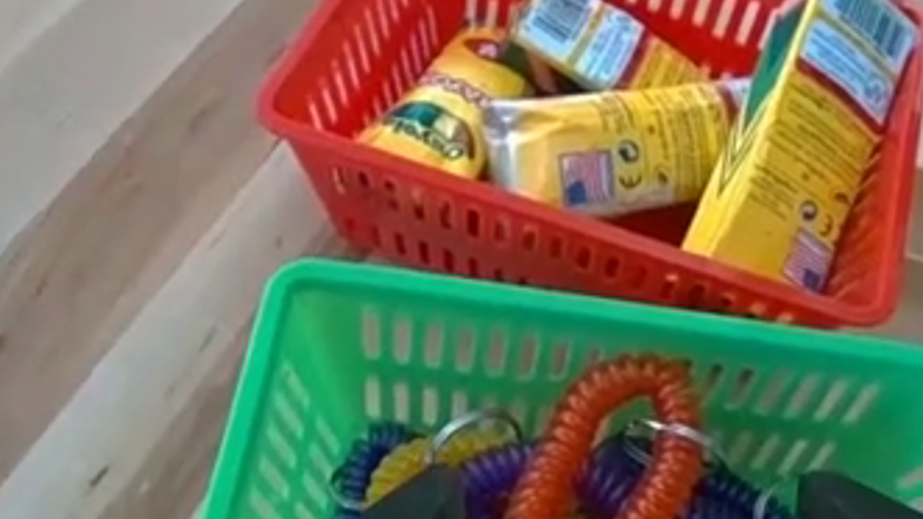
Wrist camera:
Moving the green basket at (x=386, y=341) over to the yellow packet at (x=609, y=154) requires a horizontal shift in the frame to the right.
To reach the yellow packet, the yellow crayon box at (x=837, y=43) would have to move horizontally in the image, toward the left.
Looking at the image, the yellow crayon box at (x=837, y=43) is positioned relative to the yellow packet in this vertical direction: up.
